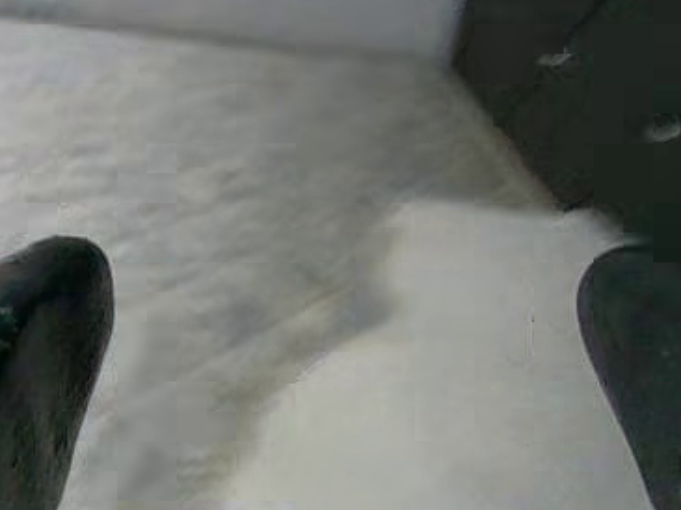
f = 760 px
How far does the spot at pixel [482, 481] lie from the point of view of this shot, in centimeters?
About 37.0 cm.

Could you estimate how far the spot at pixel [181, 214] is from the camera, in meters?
About 0.841 m.

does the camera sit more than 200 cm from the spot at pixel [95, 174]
No.

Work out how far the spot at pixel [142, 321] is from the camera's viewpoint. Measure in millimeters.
About 681 mm.

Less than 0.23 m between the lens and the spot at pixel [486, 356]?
No.

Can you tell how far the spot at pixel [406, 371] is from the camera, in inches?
About 17.2 in.

